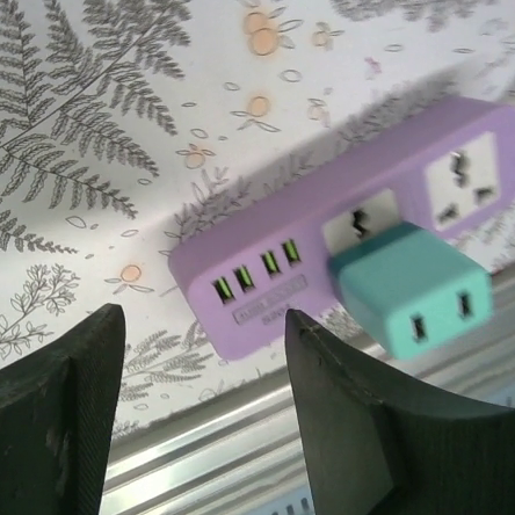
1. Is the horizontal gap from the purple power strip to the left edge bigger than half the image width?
Yes.
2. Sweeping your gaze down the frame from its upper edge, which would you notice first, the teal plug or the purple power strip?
The purple power strip.
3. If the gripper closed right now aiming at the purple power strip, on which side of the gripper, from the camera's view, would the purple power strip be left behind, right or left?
Right.
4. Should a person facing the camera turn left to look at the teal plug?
Yes.
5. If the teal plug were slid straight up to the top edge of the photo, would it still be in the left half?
No.
